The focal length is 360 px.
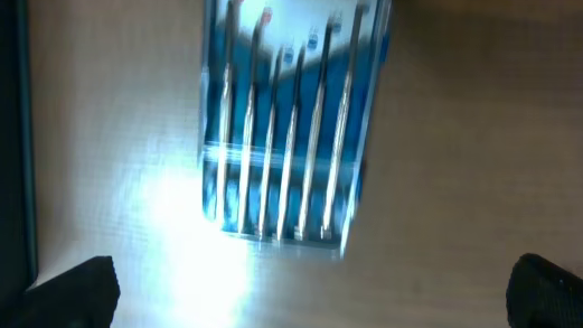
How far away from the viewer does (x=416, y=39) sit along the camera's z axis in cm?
15.5

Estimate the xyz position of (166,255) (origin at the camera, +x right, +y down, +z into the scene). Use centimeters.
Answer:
(-6.6, 4.8, 19.2)

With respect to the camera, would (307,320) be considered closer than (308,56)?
No

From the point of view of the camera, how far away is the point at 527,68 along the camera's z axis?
0.159 m

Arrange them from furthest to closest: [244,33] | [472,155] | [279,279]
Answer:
[279,279] > [472,155] > [244,33]

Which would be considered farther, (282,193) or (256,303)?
(256,303)

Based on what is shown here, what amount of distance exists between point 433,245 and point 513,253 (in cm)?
4.2

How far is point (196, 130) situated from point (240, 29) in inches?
1.98

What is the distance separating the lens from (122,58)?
0.521 ft

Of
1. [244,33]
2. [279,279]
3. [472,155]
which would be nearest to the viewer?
[244,33]

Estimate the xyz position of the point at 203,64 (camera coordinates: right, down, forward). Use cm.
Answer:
(-3.9, -4.4, 15.8)

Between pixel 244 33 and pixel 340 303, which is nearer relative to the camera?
pixel 244 33

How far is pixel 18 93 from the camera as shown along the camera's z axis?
0.160m

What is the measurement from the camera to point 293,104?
0.518 ft

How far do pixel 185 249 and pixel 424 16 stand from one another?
6.30 inches

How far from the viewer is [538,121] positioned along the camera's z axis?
0.167 metres

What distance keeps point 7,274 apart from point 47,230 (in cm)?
2.6

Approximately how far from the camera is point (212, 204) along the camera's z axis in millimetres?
172

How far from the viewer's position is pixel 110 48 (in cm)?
15.8

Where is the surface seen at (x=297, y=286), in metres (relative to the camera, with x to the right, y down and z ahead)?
(0.003, 0.066, 0.198)

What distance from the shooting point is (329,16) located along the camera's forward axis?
0.491ft

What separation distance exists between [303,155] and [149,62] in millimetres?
80

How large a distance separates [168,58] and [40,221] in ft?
0.363
